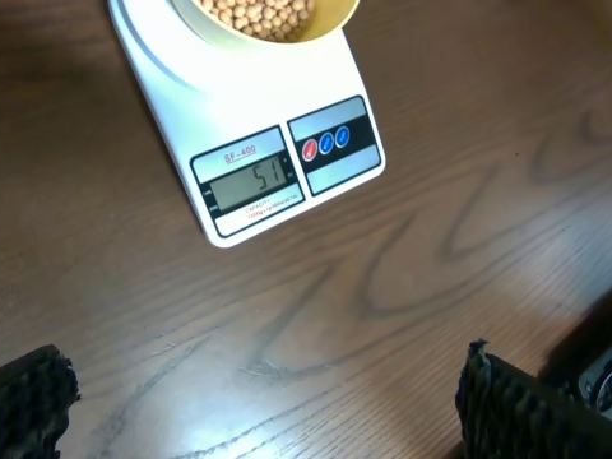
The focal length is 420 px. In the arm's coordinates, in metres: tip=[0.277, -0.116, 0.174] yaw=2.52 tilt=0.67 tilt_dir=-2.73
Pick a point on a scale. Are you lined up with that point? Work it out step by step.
Scale: pixel (264, 119)
Spot straight below the gripper: (160, 308)
Offset right in the image ≈ 0.059 m
Offset up in the image ≈ 0.126 m
Image right, in the arm's axes = (cos(yaw), sin(yaw)) = (cos(2.52), sin(2.52)) = (-0.813, 0.582)
Image up, in the arm's axes = (-sin(yaw), cos(yaw)) = (-0.582, -0.813)
Move = offset right × image right + offset up × image up = 0.059 × (-0.813, 0.582) + 0.126 × (-0.582, -0.813) = (-0.121, -0.068) m
Goal = tip + move = (0.277, -0.116) + (-0.121, -0.068) = (0.156, -0.184) m
Length of the move = √((-0.121)² + (-0.068)²) = 0.139 m
Lined up (within 0.02 m)? 0.139 ≥ 0.02, so no
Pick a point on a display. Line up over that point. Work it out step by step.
Display: pixel (259, 177)
Spot straight below the gripper: (160, 308)
Offset right in the image ≈ 0.058 m
Offset up in the image ≈ 0.087 m
Image right, in the arm's axes = (cos(yaw), sin(yaw)) = (cos(2.52), sin(2.52)) = (-0.813, 0.582)
Image up, in the arm's axes = (-sin(yaw), cos(yaw)) = (-0.582, -0.813)
Move = offset right × image right + offset up × image up = 0.058 × (-0.813, 0.582) + 0.087 × (-0.582, -0.813) = (-0.098, -0.037) m
Goal = tip + move = (0.277, -0.116) + (-0.098, -0.037) = (0.179, -0.153) m
Length of the move = √((-0.098)² + (-0.037)²) = 0.105 m
Lined up already (within 0.02 m)? 0.105 ≥ 0.02, so no
